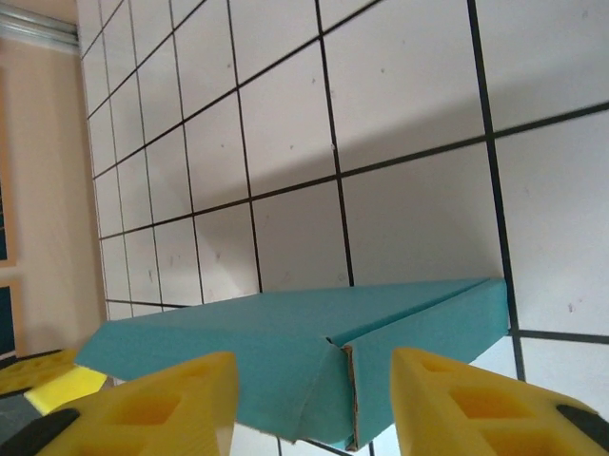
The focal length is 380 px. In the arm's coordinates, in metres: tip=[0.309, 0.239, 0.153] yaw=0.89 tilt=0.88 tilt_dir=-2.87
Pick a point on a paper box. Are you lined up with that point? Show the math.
Paper box: pixel (314, 349)
Spot straight below the gripper: (439, 320)
Gap right in the image ≈ -0.013 m
Gap up in the image ≈ 0.000 m
Image right, in the arm's axes = (cos(yaw), sin(yaw)) = (cos(0.89), sin(0.89)) = (0.629, 0.777)
Image up, in the arm's axes = (-sin(yaw), cos(yaw)) = (-0.777, 0.629)
Move = gap right × image right + gap up × image up = -0.013 × (0.629, 0.777) + 0.000 × (-0.777, 0.629) = (-0.008, -0.010) m
Target = tip + move = (0.309, 0.239) + (-0.008, -0.010) = (0.301, 0.229) m
Distance to move = √((-0.008)² + (-0.010)²) = 0.013 m
Lined up (within 0.02 m)? 0.013 < 0.02, so yes
